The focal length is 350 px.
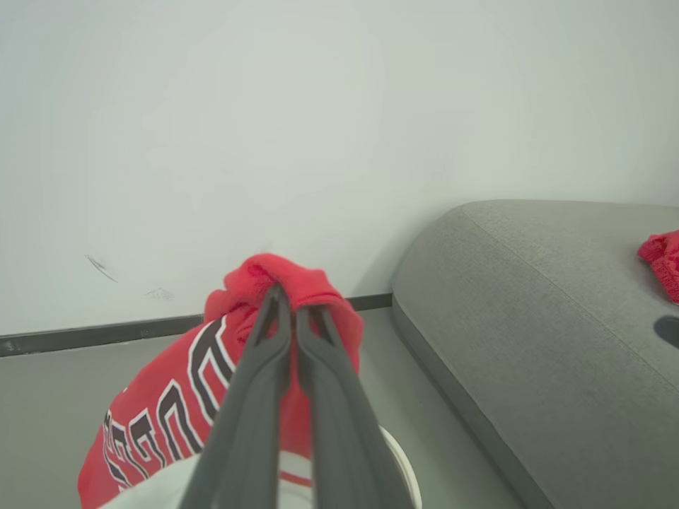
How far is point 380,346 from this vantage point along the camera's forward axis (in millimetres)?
751

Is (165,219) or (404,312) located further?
(404,312)

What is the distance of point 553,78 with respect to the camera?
1.934ft

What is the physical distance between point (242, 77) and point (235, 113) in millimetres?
43

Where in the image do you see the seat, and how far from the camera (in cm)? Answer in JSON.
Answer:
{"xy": [554, 338], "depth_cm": 47.0}

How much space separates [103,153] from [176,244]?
16.6 centimetres

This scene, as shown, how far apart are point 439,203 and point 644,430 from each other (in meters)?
0.43

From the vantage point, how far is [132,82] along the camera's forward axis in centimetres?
33.8

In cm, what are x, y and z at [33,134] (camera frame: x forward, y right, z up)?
(32.4, -32.8, 12.9)

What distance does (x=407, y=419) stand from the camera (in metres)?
0.63

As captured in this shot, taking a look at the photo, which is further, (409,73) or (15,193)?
(409,73)

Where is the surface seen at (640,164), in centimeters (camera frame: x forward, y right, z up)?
(88.9, 73.1, 22.0)

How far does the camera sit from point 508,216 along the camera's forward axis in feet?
1.92

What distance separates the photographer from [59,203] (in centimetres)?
38.2

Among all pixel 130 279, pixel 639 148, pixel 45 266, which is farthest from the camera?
pixel 639 148

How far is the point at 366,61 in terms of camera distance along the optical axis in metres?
0.44

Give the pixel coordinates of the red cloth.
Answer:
(165, 416)

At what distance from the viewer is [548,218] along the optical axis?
0.59 m

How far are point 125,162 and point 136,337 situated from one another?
332 mm
